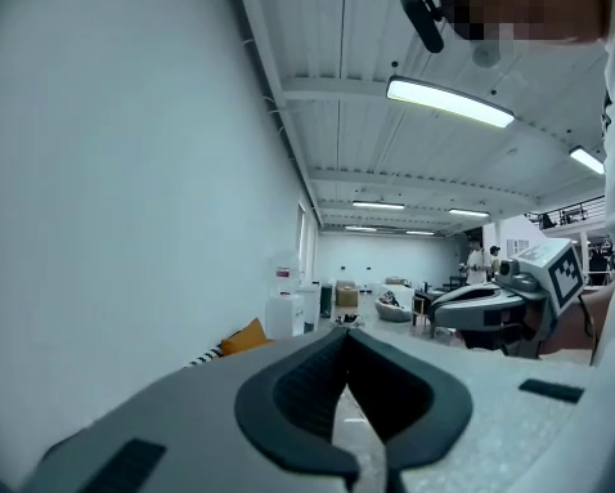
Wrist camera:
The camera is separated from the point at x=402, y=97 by 1.15 m.
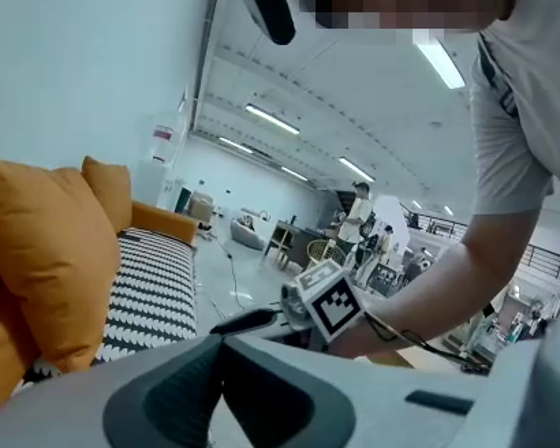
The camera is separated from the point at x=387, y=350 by 0.27 m.
